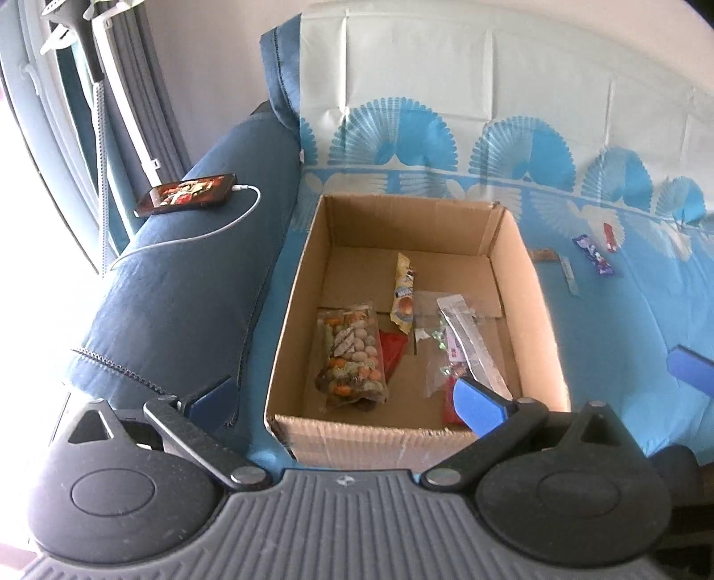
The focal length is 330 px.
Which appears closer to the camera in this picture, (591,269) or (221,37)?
(591,269)

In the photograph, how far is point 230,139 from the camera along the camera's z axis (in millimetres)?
590

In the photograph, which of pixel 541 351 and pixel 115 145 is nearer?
pixel 541 351

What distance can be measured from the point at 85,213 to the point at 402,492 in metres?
1.187

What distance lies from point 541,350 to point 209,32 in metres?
1.041

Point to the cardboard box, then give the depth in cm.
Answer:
(531, 286), 36.1 cm

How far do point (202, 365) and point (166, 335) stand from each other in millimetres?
52

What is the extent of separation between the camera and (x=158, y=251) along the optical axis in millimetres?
361

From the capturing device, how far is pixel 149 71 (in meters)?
0.666

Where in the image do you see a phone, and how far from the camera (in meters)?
(188, 194), 0.429 meters

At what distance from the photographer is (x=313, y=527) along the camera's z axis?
0.145ft

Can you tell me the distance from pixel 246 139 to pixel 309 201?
0.182 metres

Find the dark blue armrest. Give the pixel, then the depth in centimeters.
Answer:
(188,286), 35.1 centimeters

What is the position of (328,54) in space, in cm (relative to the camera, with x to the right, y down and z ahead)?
(-4.3, -50.4, 55.2)

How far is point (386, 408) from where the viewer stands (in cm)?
36.7

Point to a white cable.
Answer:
(214, 232)

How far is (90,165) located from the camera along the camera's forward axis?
0.635 meters

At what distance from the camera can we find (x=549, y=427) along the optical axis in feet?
0.253

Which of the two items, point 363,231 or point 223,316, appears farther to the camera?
point 363,231

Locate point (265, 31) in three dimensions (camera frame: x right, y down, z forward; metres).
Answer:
(-0.219, -0.701, 0.643)

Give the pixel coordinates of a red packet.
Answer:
(392, 353)

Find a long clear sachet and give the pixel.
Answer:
(473, 348)

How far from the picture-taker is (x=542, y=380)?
1.009 feet
